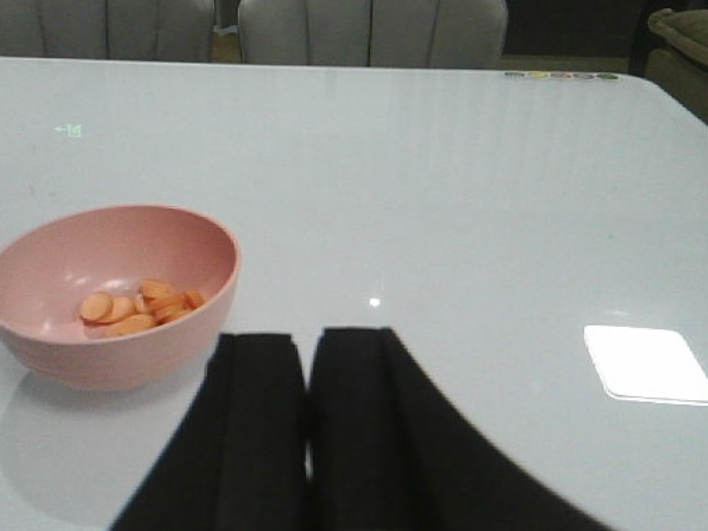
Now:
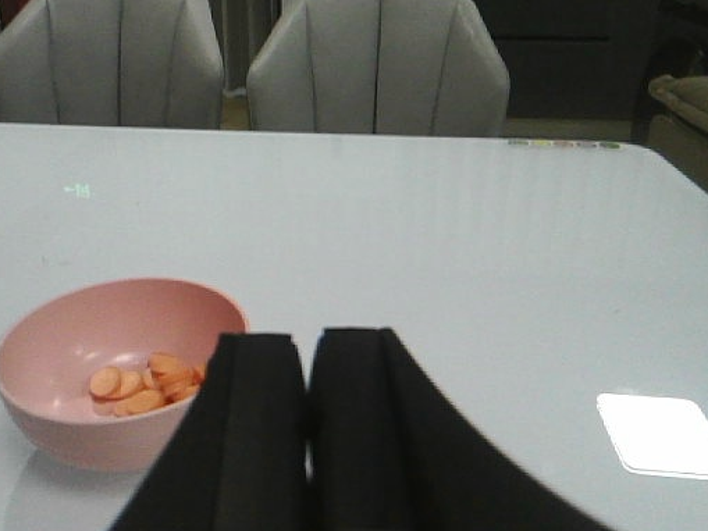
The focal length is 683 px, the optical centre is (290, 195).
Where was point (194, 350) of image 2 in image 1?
[185, 276]
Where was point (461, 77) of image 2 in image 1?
[458, 9]
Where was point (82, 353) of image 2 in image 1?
[72, 279]
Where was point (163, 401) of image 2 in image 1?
[154, 323]
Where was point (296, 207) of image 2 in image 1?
[289, 139]
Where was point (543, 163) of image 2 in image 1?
[539, 94]
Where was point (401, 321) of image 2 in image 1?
[394, 249]
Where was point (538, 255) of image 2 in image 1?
[533, 184]
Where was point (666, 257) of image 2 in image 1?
[661, 186]
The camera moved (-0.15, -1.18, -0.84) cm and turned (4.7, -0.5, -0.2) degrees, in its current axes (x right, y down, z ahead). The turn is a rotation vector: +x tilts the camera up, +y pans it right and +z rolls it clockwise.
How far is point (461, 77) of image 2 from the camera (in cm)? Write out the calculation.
Match in image 1: (458, 9)
Lens distortion: small
With the camera's turn undone = (458, 9) rotated by (-4.7, 0.5, 0.2) degrees = (462, 68)
Parallax in y = 68 - 77 = -9 px, too small to triangulate
Depth by eye ≈ 125.0 cm
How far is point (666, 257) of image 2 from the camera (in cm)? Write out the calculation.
Match in image 1: (661, 186)
Lens distortion: small
With the camera's turn undone = (661, 186) rotated by (-4.7, 0.5, 0.2) degrees = (670, 244)
Parallax in y = 244 - 257 = -13 px
Pixels from centre = 244 - 195 = 49 px
Depth = (focal length · move down - pixels from centre · move ahead) / parallax = (683 · (-1.18) - 49 · (-0.84)) / (-13) = (-805.94 - (-41.16)) / (-13) = -764.78 / (-13) = 58.8 cm
